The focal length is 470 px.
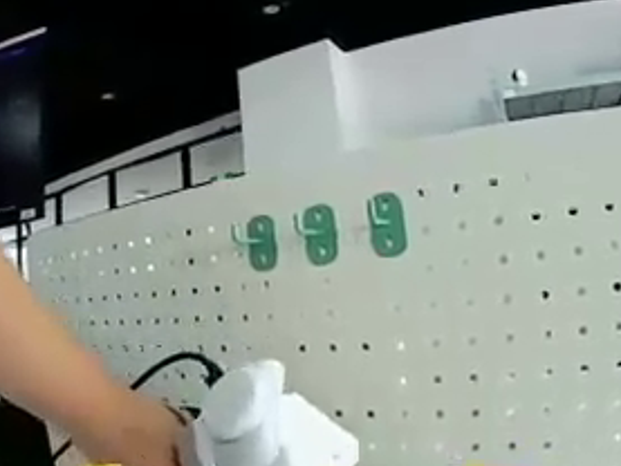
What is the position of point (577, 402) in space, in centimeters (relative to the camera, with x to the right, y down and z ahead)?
(18.0, 11.0, 26.7)

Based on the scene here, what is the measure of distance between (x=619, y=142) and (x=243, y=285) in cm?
30.7

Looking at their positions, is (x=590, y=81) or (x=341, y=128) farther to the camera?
(x=341, y=128)

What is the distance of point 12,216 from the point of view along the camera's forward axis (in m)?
0.655

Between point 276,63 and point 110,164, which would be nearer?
point 276,63

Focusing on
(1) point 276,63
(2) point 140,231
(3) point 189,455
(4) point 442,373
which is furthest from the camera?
(1) point 276,63

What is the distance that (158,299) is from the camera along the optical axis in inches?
16.84

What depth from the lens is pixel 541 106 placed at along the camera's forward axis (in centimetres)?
224.1

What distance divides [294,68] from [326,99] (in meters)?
0.346

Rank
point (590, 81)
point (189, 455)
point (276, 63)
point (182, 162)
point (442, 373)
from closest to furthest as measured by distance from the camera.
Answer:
point (189, 455) < point (442, 373) < point (590, 81) < point (276, 63) < point (182, 162)

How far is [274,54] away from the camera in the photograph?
317.3 centimetres

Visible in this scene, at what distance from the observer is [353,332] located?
341 mm

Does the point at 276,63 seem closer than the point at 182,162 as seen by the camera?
Yes

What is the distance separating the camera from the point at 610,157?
0.266m

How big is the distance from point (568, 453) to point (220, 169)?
12.842ft

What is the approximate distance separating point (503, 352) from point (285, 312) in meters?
0.167

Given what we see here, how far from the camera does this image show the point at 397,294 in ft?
1.074

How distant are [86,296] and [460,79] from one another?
9.124 ft

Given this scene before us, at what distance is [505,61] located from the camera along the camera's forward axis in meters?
2.627

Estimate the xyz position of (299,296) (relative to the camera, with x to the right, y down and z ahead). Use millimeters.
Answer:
(-8, 49, 361)

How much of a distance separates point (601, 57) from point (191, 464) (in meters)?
3.043

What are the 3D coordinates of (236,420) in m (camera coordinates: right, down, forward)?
(-0.031, 0.080, 0.191)

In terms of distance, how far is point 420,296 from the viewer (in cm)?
32.0
